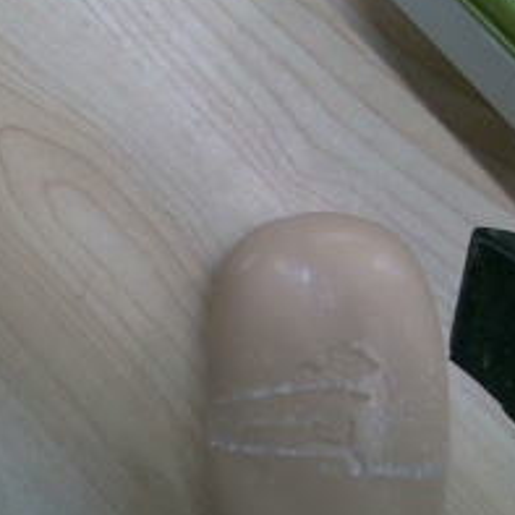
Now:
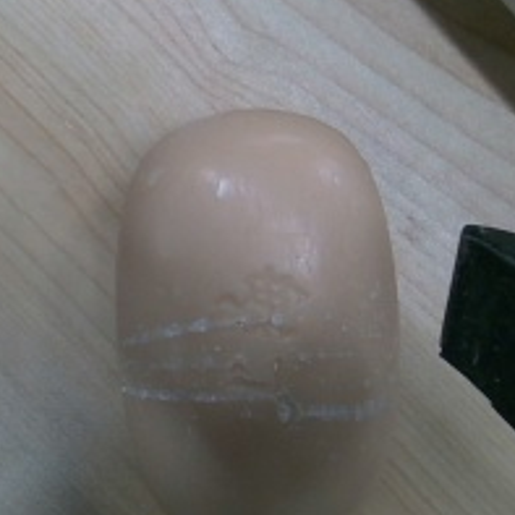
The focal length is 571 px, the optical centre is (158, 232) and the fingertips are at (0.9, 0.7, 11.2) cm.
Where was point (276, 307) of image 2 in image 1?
[349, 375]
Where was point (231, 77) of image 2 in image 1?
[302, 185]
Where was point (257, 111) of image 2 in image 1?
[325, 213]
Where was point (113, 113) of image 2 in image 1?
[203, 209]
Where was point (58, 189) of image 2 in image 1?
[154, 270]
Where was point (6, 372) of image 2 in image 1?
[94, 426]
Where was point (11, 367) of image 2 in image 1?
[99, 422]
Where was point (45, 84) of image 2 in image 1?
[147, 182]
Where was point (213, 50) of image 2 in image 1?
[287, 163]
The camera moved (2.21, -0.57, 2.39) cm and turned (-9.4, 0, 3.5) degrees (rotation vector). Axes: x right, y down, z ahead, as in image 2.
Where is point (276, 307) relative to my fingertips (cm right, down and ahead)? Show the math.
In image 1: (349, 375)
Lens distortion: small
Without the rotation = (349, 375) rotated by (9.4, 0, -3.5) degrees = (350, 267)
Shift in x = 350 - 276 = 74 px
Pixels from centre = 350 - 158 = 192 px
Depth = (focal length * move right - pixels from centre * move ahead) / shift = (571 * 2.21 - 192 * 2.39) / 74 = (1261.91 - 458.88) / 74 = 803.03 / 74 = 10.9 cm
Right of the camera = (x - centre x) * depth / focal length = (276 - 158) * 10.9 / 571 = 2.3 cm
Down from the camera = (y - centre y) * depth / focal length = (307 - 232) * 10.9 / 571 = 1.4 cm
Offset = (right, down, depth) - fingertips = (2.3, 1.4, 10.9) - (0.9, 0.7, 11.2) = (1.4, 0.7, -0.3) cm
Is that point where the fingertips would close? yes
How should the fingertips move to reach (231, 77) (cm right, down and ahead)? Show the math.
In image 1: (302, 185)
Lens distortion: small
Without the rotation = (302, 185) rotated by (9.4, 0, -3.5) degrees = (300, 79)
Shift in x = 300 - 231 = 69 px
Pixels from centre = 300 - 158 = 142 px
Depth = (focal length * move right - pixels from centre * move ahead) / shift = (571 * 2.21 - 142 * 2.39) / 69 = (1261.91 - 339.38) / 69 = 922.53 / 69 = 13.4 cm
Right of the camera = (x - centre x) * depth / focal length = (231 - 158) * 13.4 / 571 = 1.7 cm
Down from the camera = (y - centre y) * depth / focal length = (77 - 232) * 13.4 / 571 = -3.6 cm
Offset = (right, down, depth) - fingertips = (1.7, -3.6, 13.4) - (0.9, 0.7, 11.2) = (0.8, -4.3, 2.2) cm
Is that point where the fingertips would close? no
